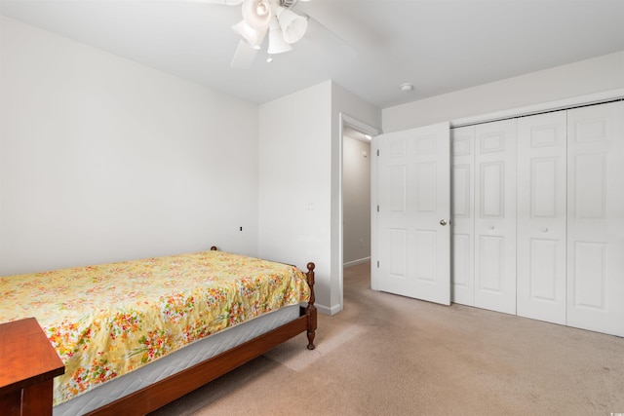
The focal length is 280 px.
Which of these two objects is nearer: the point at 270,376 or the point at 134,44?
the point at 270,376

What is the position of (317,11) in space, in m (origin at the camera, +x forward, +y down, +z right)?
(1.91, -1.34, 0.04)

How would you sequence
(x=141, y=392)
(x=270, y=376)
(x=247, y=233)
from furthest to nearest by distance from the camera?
(x=247, y=233) > (x=270, y=376) > (x=141, y=392)

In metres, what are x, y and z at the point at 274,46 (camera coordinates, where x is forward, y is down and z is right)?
(1.67, -0.96, -0.22)

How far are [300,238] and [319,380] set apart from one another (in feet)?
5.28

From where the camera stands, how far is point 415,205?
344cm

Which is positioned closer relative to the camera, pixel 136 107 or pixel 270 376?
pixel 270 376

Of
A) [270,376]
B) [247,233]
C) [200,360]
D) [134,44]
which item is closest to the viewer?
[200,360]

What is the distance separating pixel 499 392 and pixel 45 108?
372cm

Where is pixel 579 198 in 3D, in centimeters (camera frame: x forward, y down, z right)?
(261, -9, 250)

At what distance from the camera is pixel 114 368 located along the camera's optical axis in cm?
125

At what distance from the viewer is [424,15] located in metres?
1.96

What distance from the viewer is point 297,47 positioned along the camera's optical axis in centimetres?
234

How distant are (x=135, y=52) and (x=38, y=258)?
1831mm

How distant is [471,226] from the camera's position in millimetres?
3207

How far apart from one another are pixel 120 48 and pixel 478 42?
2.97 m

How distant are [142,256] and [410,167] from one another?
10.2 feet

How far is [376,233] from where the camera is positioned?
12.4ft

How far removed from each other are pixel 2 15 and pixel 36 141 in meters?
0.87

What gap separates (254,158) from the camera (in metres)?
3.65

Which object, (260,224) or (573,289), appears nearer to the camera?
(573,289)

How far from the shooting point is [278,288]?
202cm

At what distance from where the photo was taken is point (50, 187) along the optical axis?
2.15 metres
